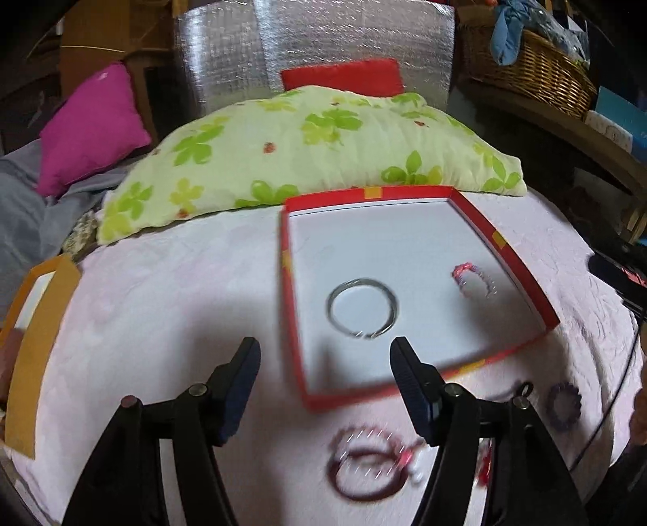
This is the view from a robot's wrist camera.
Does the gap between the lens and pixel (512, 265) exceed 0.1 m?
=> Yes.
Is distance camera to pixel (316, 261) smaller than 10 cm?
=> No.
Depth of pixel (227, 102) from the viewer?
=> Seen from the camera, pixel (227, 102) lies at a depth of 71 cm.
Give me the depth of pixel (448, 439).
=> The distance between the lens and pixel (448, 439) is 5 cm.
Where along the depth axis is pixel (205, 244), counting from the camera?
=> The depth of pixel (205, 244) is 32 cm.
